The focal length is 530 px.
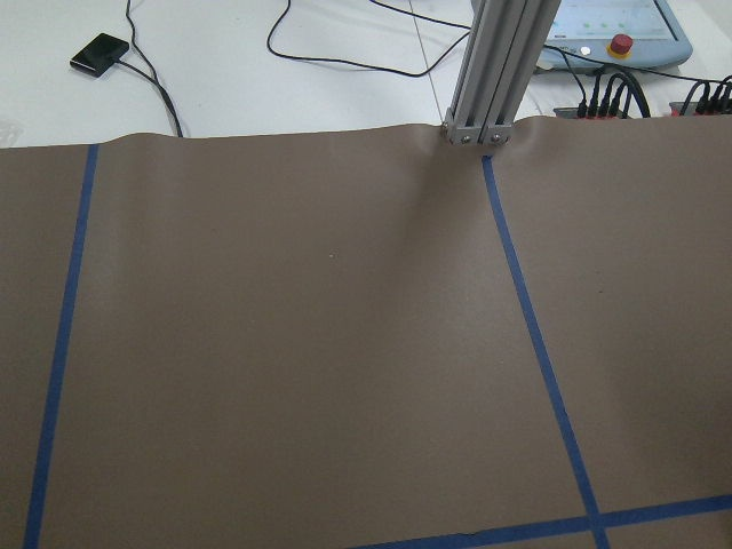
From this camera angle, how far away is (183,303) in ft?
1.51

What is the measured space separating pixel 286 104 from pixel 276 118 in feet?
0.10

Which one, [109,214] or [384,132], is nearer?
[109,214]

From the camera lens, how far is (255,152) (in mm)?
547

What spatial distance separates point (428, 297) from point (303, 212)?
0.15 m

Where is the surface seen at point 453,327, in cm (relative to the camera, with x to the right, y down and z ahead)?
(7.7, 4.5, 46.5)

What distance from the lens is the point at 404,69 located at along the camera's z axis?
30.76 inches

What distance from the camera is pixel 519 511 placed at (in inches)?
15.52

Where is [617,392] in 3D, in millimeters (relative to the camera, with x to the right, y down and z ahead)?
(210, 97, 444)

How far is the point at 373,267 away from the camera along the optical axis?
490mm

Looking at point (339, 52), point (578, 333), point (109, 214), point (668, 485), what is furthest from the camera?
point (339, 52)

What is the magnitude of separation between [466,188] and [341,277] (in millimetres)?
165

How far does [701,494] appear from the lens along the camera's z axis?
0.41 meters

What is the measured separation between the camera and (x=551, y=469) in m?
0.41

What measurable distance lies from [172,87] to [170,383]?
0.48 metres

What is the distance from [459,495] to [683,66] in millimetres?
769

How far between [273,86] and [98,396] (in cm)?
49.7

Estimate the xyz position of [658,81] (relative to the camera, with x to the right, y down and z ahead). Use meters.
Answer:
(0.436, -0.291, 0.789)

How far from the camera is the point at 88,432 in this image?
403mm

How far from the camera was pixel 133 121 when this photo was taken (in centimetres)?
69.6

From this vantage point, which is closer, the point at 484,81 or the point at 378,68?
the point at 484,81

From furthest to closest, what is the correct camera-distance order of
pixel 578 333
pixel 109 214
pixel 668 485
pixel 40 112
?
pixel 40 112
pixel 109 214
pixel 578 333
pixel 668 485

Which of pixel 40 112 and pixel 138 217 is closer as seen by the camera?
pixel 138 217
